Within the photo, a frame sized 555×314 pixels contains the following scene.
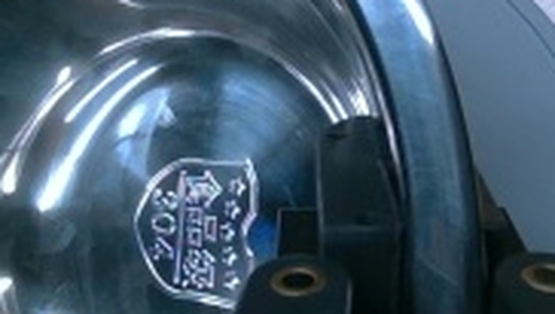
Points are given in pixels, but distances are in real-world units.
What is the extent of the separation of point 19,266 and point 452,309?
0.127m

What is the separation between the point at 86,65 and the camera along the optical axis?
165 mm

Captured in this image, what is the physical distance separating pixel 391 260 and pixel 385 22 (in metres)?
0.028

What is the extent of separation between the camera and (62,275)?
16.5cm

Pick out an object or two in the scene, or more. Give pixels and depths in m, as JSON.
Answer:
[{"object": "disc", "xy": [544, 99], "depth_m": 0.127}, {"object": "bowl", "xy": [96, 138], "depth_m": 0.165}]

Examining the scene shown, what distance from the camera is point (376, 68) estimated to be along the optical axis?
78 mm

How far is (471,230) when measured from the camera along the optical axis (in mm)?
73

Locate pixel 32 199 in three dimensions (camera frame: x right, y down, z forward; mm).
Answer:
(-60, 10, 170)

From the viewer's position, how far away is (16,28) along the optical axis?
16.5cm

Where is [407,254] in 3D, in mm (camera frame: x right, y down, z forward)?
(15, 11, 75)

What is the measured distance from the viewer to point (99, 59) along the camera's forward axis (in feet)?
0.538

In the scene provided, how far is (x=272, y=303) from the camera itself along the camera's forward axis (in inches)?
2.69

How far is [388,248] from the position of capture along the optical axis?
0.246ft

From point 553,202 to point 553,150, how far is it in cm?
1.0
